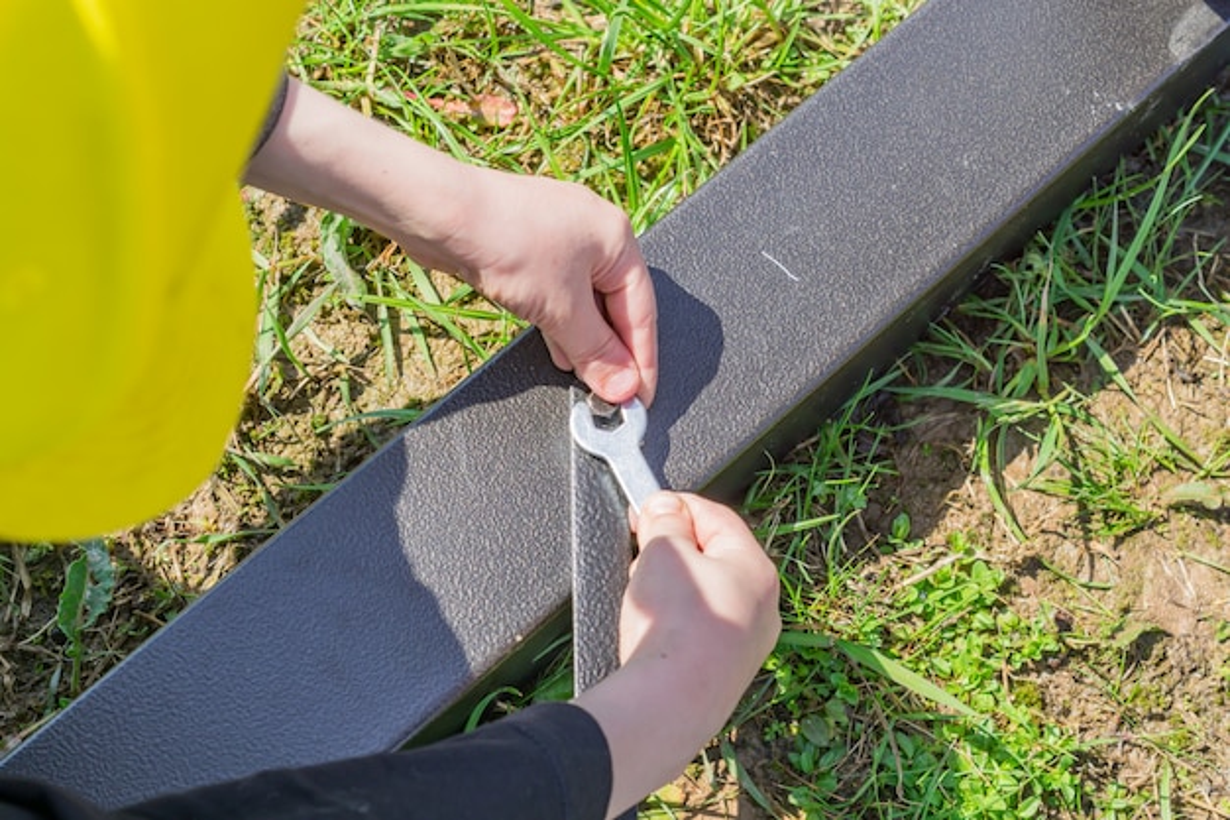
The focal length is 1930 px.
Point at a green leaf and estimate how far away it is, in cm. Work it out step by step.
Position in the image: (900, 675)
Endpoints: (834, 640), (979, 716)
Apparent span = √((979 - 834)² + (716 - 640)²) = 164 px
Real span ≈ 7.9 cm
Depth = focal length × real span / apparent span = 1930 × 7.9 / 164 = 93.0 cm
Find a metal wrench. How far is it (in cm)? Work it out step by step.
Position in the image: (617, 447)
Endpoints: (584, 402), (649, 494)
Apparent span = √((649 - 584)² + (494 - 402)²) = 113 px
Real span ≈ 5.2 cm
Depth = focal length × real span / apparent span = 1930 × 5.2 / 113 = 88.8 cm
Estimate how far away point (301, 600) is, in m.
0.868
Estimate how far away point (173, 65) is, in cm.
56.4
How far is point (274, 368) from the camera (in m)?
0.978
